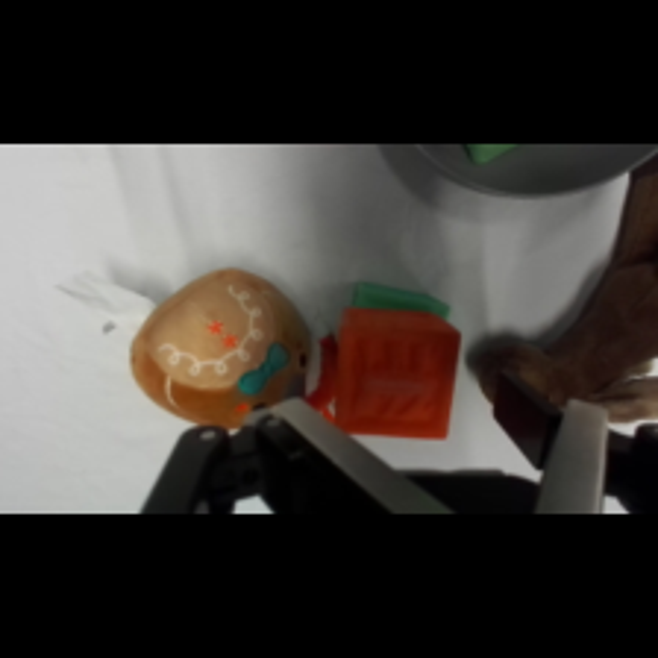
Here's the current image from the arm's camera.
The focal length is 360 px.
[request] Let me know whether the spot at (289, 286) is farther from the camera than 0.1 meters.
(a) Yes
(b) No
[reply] a
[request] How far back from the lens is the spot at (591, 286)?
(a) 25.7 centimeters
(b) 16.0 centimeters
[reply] a
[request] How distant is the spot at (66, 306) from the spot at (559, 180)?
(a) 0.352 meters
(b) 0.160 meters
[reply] a
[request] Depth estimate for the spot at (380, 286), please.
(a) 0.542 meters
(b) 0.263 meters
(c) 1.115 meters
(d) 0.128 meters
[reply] b
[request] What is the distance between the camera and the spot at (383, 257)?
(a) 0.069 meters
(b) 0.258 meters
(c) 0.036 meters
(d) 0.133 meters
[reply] b
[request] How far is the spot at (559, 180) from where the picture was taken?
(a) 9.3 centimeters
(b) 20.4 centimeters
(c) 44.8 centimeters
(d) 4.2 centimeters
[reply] b
